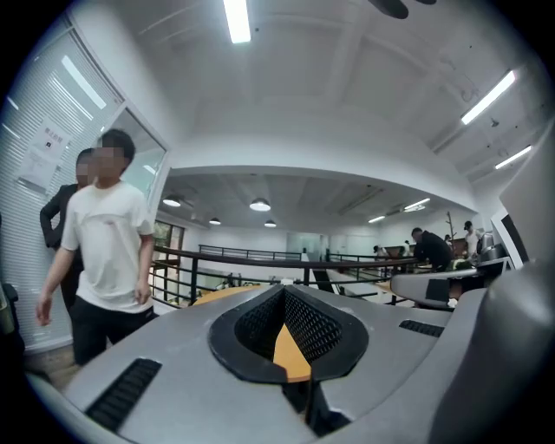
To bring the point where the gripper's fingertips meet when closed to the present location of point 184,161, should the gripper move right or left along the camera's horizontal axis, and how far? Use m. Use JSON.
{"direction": "left", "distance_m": 1.410}

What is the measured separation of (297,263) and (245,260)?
54.9 cm

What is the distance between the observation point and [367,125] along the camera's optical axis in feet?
5.871

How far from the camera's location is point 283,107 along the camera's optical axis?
6.001 ft

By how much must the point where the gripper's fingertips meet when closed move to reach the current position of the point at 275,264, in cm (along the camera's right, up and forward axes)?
(-6.4, -41.2, 123.8)

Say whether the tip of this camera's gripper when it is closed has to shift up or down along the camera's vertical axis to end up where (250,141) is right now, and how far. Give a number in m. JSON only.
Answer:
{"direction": "up", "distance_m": 1.161}

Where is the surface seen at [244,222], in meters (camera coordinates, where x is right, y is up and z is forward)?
(-1.893, -0.075, 6.674)

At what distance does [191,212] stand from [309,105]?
16.317 ft

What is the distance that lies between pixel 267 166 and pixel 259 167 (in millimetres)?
102

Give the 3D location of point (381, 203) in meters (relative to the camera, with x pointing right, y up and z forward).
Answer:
(4.402, 0.775, 4.922)

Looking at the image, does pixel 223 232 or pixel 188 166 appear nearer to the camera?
pixel 188 166

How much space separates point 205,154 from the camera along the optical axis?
159.7cm

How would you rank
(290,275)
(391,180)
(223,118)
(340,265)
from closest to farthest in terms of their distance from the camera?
(340,265)
(391,180)
(223,118)
(290,275)

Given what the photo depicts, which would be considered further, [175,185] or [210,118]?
[175,185]

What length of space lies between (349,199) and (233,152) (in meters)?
5.027

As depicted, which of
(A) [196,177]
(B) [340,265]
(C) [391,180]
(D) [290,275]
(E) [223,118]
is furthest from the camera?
(D) [290,275]

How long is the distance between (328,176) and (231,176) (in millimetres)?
3359

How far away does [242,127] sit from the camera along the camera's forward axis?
173.3 cm

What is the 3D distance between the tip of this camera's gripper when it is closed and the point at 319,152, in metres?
1.857

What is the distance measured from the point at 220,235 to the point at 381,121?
7480mm

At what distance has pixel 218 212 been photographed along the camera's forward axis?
6.331 meters

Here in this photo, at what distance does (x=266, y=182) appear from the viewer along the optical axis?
4446 millimetres

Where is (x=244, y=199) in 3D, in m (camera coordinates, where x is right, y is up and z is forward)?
(-1.643, 0.953, 5.758)

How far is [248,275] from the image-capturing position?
622.7 cm

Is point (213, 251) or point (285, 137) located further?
point (213, 251)

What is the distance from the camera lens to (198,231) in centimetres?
647.7

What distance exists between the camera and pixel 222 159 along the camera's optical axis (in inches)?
61.57
